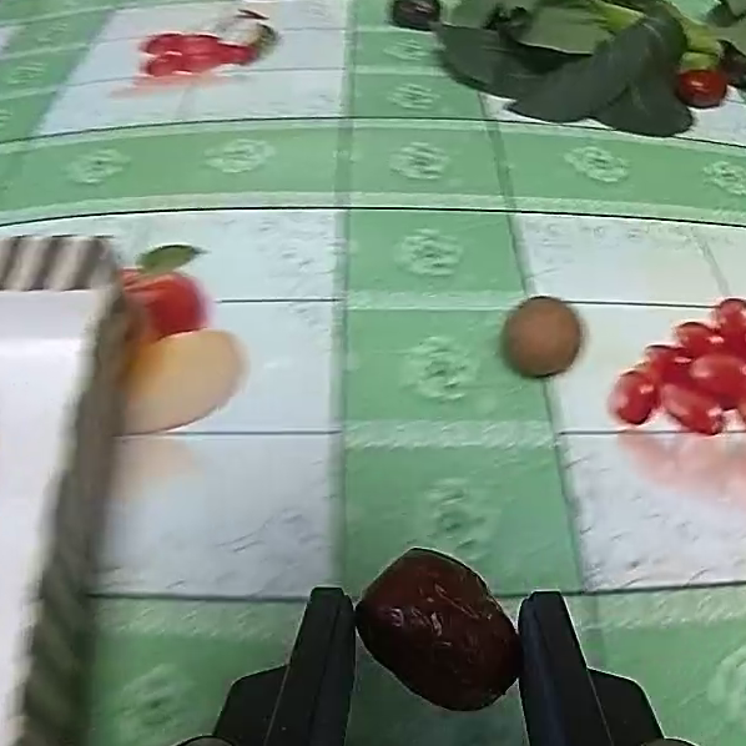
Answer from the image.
Question: If this photo were mirrored left to right, would the loose brown fruit at (543, 337) end up on the right half?
Answer: No.

Question: Suppose someone rolled the dark red date directly at the small red fruit at (701, 87). Would it head toward the right or left of the photo?
Answer: Right.

Question: If the wrist camera were aimed at the small red fruit at (701, 87), which way should it pan to aim at the dark red date, right or left?
Answer: Left.

Question: If this picture were rotated 90 degrees clockwise, which of the loose brown fruit at (543, 337) or the dark red date would be further left?
Answer: The dark red date.

